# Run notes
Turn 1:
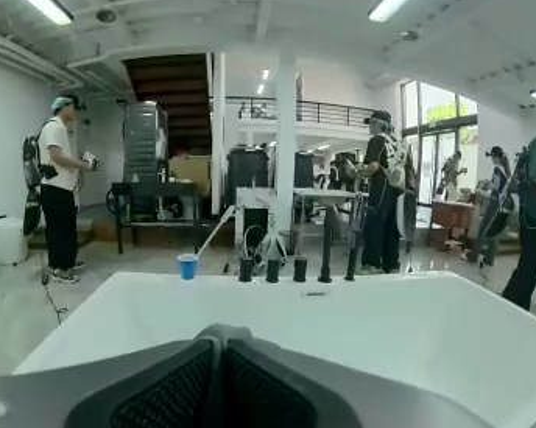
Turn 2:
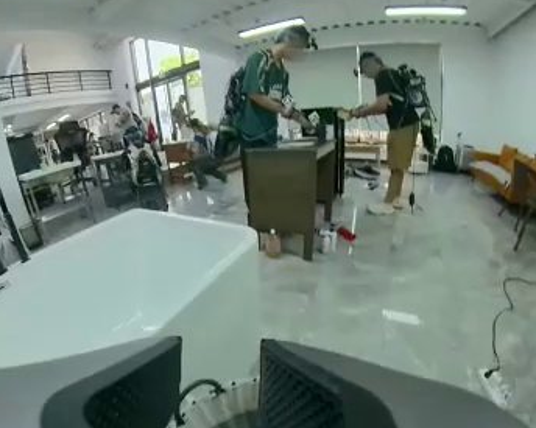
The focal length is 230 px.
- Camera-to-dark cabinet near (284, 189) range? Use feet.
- Approx. 5.0 feet
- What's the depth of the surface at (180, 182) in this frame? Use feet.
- Approx. 13.4 feet
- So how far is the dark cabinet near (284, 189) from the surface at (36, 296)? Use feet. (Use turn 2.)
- Approx. 4.7 feet
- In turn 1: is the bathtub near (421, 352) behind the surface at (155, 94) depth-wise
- No
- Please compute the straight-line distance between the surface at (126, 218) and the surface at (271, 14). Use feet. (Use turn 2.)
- Approx. 13.5 feet
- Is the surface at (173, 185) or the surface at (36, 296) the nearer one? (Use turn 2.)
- The surface at (36, 296)
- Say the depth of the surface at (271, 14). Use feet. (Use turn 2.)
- Approx. 10.8 feet
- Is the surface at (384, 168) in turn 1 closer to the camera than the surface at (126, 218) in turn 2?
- No
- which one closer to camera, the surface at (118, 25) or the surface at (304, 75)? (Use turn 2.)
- The surface at (118, 25)
